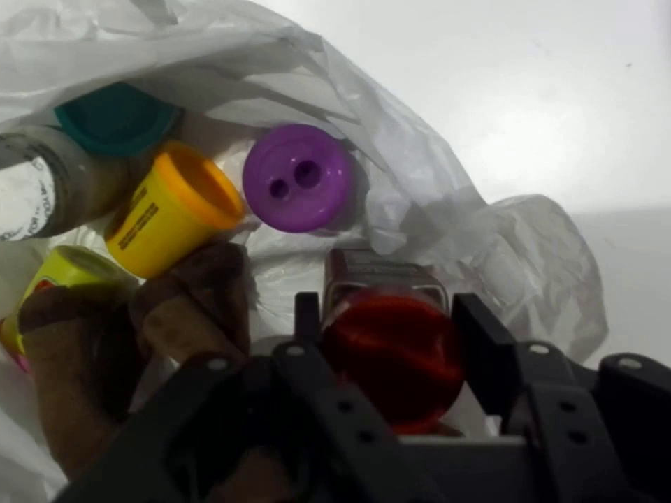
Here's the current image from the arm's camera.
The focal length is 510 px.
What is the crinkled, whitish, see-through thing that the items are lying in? A plastic bag
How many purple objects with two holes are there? There is one.
Which has the larger distance to the camera, the red-capped jar at column 394, row 362 or the purple disc at column 296, row 156? The purple disc.
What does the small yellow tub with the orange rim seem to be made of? It seems to be made of plastic.
